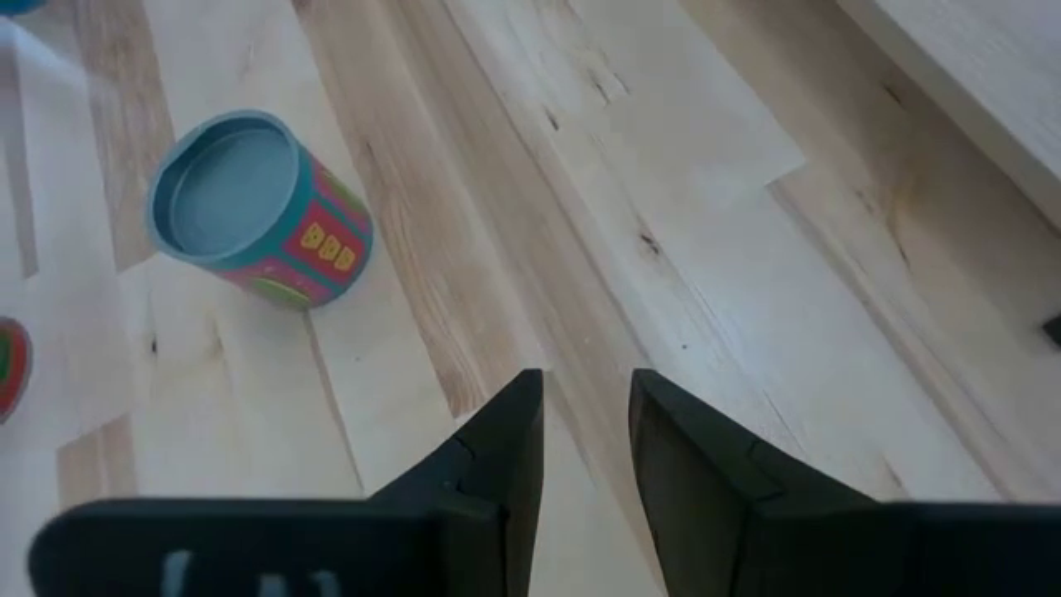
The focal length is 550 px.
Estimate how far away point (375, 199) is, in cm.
25.4
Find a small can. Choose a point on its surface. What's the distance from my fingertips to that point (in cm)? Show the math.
Where the fingertips would meet: pixel (590, 396), depth ≈ 10.9 cm
Small can: pixel (256, 216), depth ≈ 20.1 cm
Ahead = object depth − fingertip depth = 20.1 − 10.9 = 9.2 cm
Right of the fingertips ≈ -11.5 cm
Down from the fingertips ≈ -5.1 cm
Straight-line distance = √(ahead² + right² + down²) = √(9.2² + (-11.5)² + (-5.1)²) = 15.6 cm
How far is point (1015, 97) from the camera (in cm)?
17.0
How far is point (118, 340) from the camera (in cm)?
25.7
